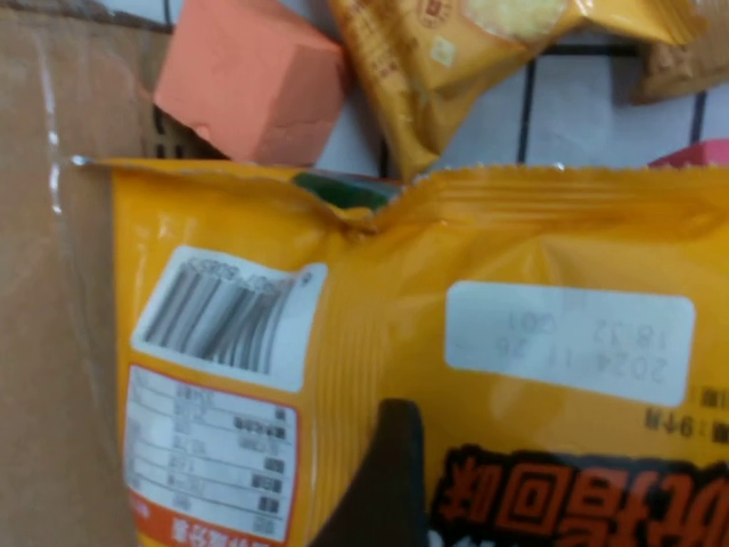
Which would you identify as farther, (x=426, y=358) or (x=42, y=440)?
(x=42, y=440)

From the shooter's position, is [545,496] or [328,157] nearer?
[545,496]

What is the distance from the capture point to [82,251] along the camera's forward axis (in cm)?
17.9

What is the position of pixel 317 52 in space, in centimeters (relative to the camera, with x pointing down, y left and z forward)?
(-6.5, 1.2, 19.4)

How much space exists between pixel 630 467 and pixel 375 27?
13.7 cm

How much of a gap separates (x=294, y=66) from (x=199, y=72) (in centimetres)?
3.1

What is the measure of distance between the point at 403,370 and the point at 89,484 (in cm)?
11.7

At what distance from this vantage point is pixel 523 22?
159 mm

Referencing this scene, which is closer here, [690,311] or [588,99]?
[690,311]

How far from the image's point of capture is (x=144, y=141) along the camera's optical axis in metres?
0.196

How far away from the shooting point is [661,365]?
0.311 ft

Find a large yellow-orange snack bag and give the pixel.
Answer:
[376,342]

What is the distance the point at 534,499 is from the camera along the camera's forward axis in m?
0.101

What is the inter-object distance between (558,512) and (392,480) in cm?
3.0

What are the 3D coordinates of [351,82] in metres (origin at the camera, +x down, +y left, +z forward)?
(-0.064, 0.003, 0.219)

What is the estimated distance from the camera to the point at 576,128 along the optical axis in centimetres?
18.8

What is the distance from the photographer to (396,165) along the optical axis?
207 millimetres

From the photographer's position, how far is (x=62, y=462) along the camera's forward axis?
17.8 cm
